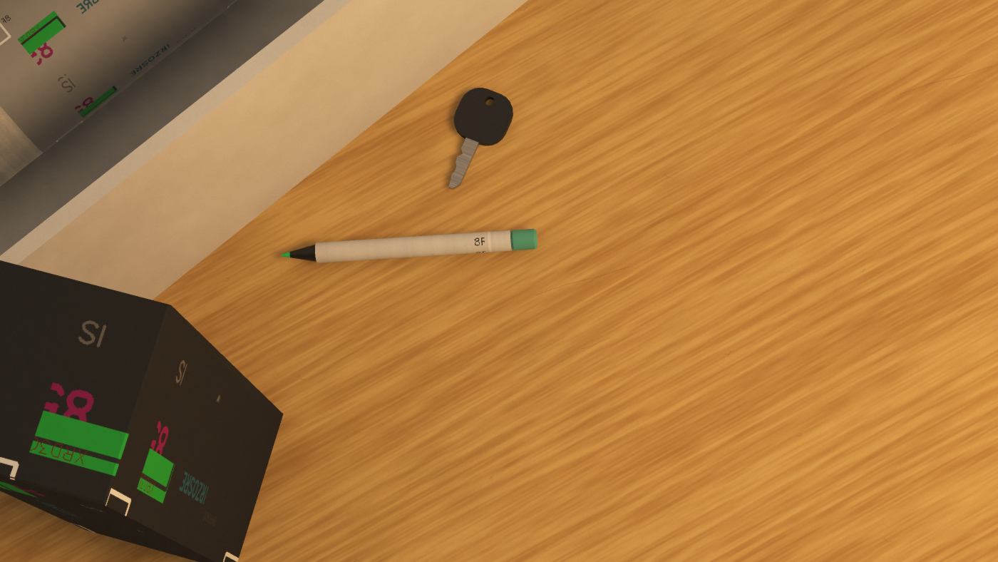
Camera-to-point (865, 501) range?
820 mm
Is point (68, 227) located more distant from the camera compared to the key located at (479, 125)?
No
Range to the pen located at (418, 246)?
855 mm
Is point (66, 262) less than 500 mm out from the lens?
No
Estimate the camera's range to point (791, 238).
850 mm
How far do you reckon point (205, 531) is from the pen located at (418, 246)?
157 mm
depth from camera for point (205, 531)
775 mm
